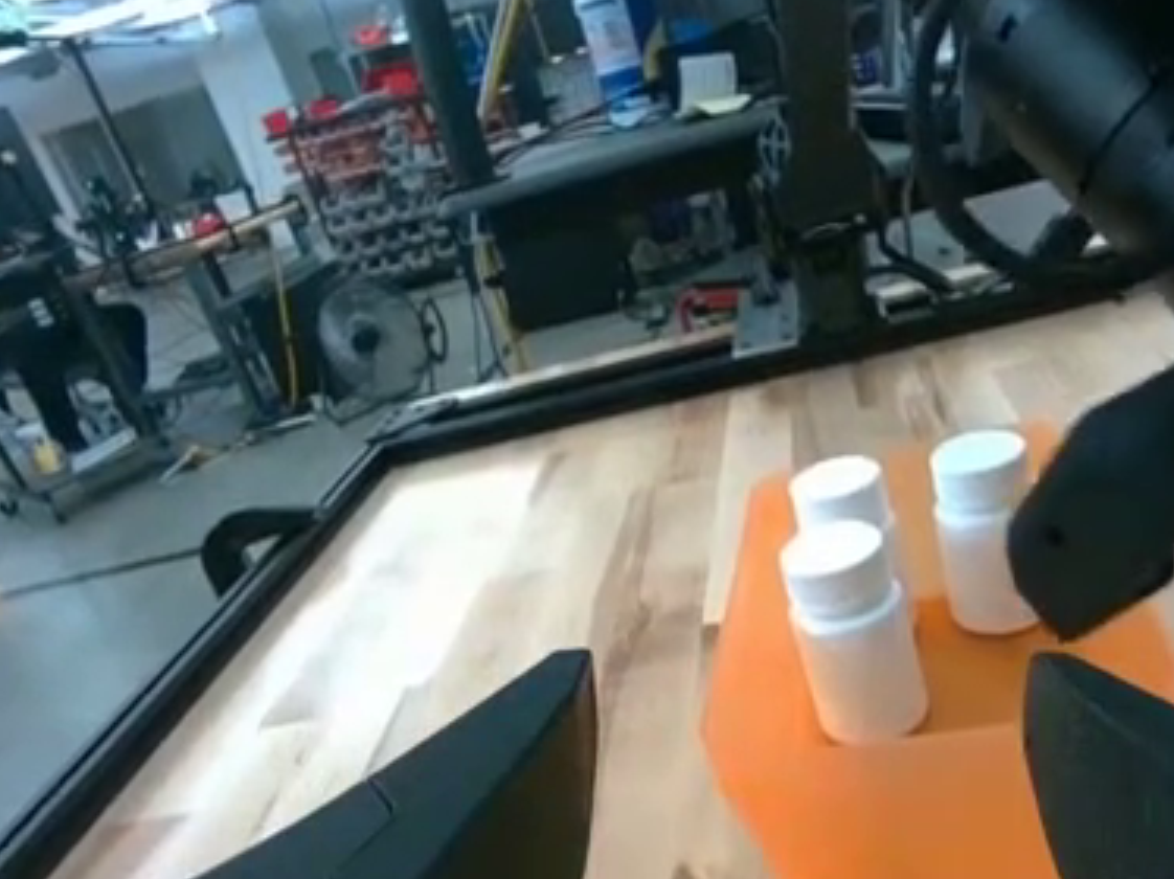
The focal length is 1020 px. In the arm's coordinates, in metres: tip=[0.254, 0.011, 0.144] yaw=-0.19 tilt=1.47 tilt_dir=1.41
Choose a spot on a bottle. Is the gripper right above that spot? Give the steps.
Bottle: at (849, 601)
Going straight down, the gripper lands: below the picture
Gap right in the picture ≈ 0.003 m
Gap up in the picture ≈ 0.199 m
Picture right, in the arm's axes = (cos(yaw), sin(yaw)) = (cos(-0.19), sin(-0.19)) = (0.982, -0.189)
Picture up, in the arm's axes = (-sin(yaw), cos(yaw)) = (0.189, 0.982)
Move = gap right · picture right + gap up · picture up = 0.003 · (0.982, -0.189) + 0.199 · (0.189, 0.982) = (0.041, 0.195) m
Target = tip + move = (0.254, 0.011) + (0.041, 0.195) = (0.295, 0.206) m
Length of the move = √(0.041² + 0.195²) = 0.199 m
Lined up (within 0.02 m)? 0.199 ≥ 0.02, so no
